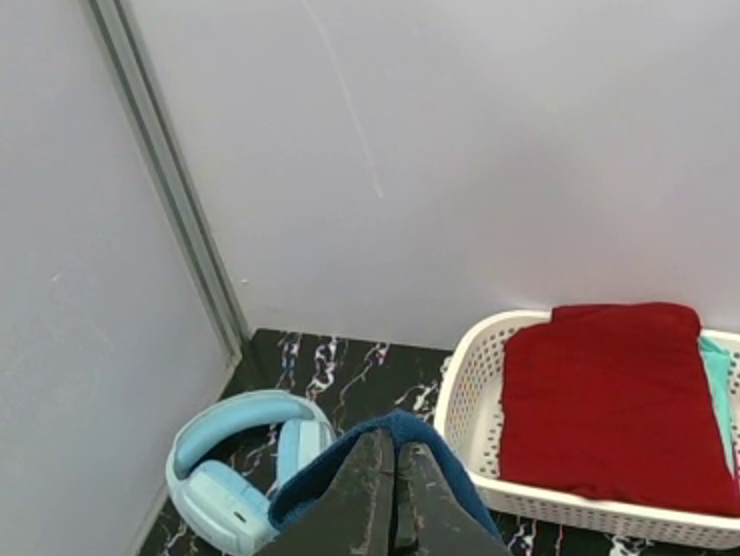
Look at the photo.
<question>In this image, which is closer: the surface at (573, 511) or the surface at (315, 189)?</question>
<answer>The surface at (573, 511)</answer>
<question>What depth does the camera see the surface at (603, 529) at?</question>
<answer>736mm</answer>
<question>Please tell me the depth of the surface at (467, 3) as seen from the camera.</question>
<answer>664mm</answer>
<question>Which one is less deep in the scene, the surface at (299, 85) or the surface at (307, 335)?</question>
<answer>The surface at (299, 85)</answer>
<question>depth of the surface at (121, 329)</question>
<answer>828mm</answer>
